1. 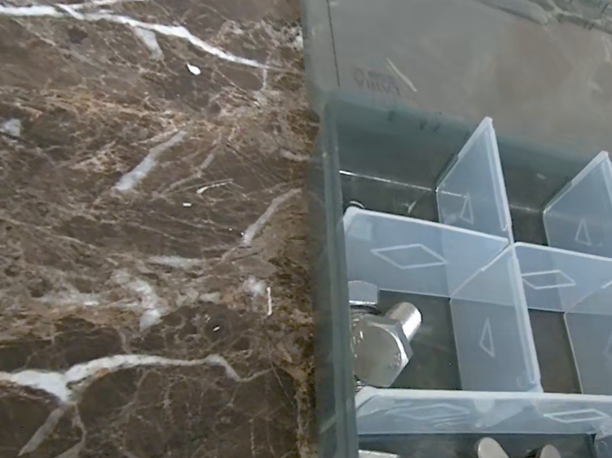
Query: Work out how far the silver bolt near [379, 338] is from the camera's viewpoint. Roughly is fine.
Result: 8 inches
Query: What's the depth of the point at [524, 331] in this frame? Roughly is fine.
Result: 8 inches
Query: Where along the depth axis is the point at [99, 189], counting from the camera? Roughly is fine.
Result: 10 inches
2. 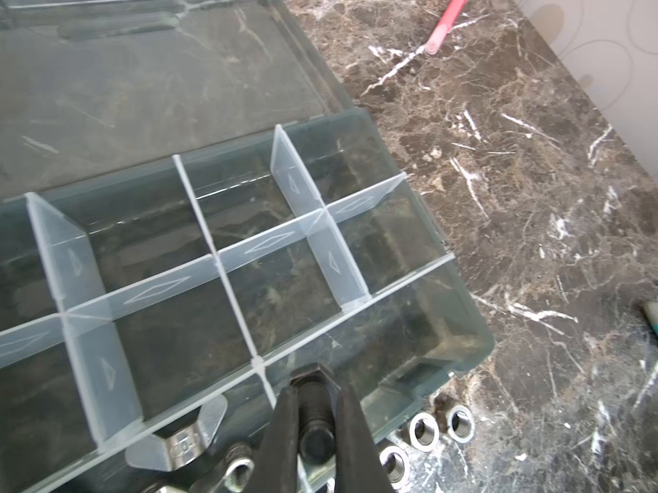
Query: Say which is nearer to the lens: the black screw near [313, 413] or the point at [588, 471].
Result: The black screw near [313, 413]
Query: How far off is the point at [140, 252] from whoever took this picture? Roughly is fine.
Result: 8 inches
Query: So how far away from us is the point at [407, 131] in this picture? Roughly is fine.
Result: 12 inches
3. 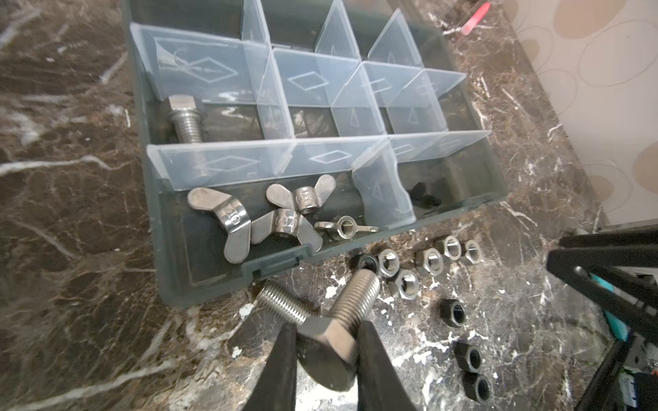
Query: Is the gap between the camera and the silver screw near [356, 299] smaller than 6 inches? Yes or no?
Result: Yes
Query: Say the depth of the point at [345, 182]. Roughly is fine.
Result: 8 inches
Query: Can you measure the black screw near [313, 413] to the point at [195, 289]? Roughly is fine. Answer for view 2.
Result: 6 inches
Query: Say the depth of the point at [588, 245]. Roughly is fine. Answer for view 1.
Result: 11 inches
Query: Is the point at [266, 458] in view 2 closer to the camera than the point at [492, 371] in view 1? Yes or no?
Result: Yes
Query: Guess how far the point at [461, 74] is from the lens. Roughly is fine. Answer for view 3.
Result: 10 inches
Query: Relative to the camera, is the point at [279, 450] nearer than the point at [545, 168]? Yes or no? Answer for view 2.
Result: Yes
